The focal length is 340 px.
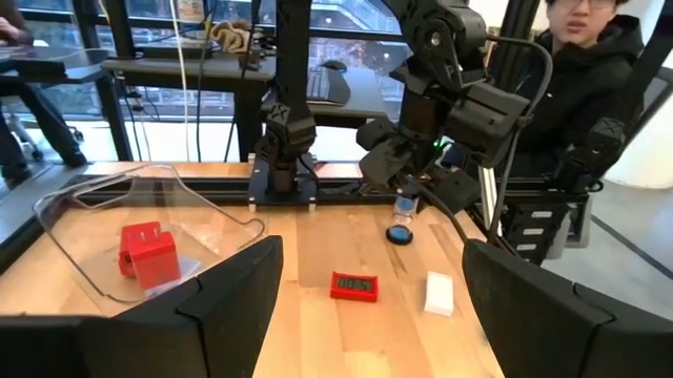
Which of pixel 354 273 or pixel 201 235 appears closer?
pixel 354 273

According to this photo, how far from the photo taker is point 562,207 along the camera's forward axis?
710 mm

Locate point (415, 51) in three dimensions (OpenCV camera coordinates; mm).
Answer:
(80, -147, 354)

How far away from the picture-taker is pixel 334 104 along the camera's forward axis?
95.6cm

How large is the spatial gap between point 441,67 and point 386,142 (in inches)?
4.87

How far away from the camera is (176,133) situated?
263.8 cm

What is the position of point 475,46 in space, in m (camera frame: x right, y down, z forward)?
(0.142, -0.152, 0.352)

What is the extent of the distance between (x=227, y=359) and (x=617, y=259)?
7.923 feet

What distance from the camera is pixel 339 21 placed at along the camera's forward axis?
10.078ft

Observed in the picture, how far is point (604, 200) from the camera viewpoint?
2482 mm

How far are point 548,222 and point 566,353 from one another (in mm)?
771

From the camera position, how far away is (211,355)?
0.063 m

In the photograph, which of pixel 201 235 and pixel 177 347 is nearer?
pixel 177 347

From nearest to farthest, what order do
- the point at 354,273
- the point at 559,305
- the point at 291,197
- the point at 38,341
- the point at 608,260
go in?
1. the point at 38,341
2. the point at 559,305
3. the point at 354,273
4. the point at 291,197
5. the point at 608,260

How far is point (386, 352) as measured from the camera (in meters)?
0.386

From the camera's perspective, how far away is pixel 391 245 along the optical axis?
0.557 metres

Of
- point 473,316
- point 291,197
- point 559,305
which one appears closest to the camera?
point 559,305

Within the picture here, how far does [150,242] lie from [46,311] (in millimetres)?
145

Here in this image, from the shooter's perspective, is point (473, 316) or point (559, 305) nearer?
point (559, 305)

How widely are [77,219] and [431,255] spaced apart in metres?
0.576

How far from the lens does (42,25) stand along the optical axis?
272.7 cm

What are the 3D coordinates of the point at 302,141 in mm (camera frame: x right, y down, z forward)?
(-61, -85, 563)

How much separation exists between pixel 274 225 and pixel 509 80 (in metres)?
0.458
